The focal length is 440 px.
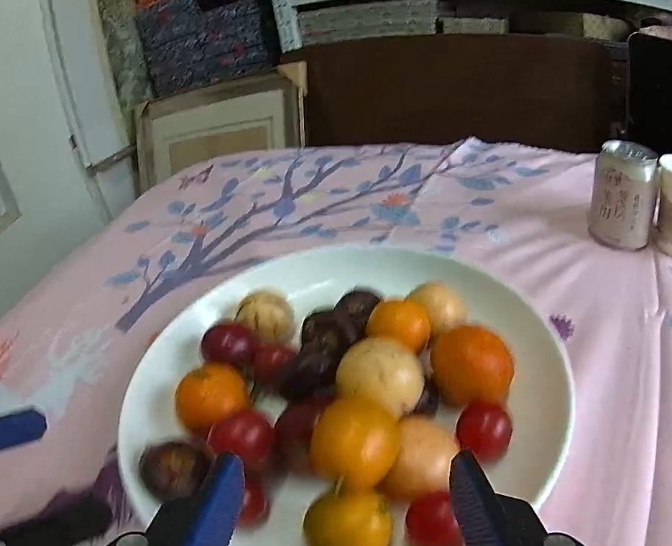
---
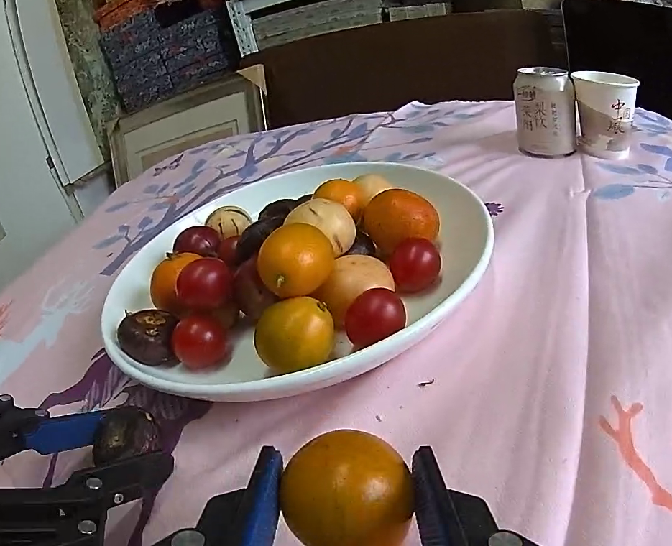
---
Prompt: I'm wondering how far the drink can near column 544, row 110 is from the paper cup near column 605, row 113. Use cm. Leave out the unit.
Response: 6.3

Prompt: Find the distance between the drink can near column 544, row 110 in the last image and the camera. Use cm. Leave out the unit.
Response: 38.7

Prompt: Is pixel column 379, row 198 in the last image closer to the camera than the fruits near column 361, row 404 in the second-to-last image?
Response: no

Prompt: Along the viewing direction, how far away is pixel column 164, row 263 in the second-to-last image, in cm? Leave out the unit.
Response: 45.8

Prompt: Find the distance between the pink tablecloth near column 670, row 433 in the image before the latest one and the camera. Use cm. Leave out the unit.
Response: 18.7

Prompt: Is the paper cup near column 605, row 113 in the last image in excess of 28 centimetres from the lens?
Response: yes

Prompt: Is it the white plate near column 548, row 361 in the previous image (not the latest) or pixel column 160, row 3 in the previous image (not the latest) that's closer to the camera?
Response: white plate near column 548, row 361 in the previous image (not the latest)

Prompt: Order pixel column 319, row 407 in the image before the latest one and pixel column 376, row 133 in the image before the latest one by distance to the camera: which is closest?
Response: pixel column 319, row 407 in the image before the latest one

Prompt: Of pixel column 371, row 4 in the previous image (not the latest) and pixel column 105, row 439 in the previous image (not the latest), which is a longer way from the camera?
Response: pixel column 371, row 4 in the previous image (not the latest)

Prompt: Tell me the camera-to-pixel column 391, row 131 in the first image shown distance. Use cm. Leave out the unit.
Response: 118.8

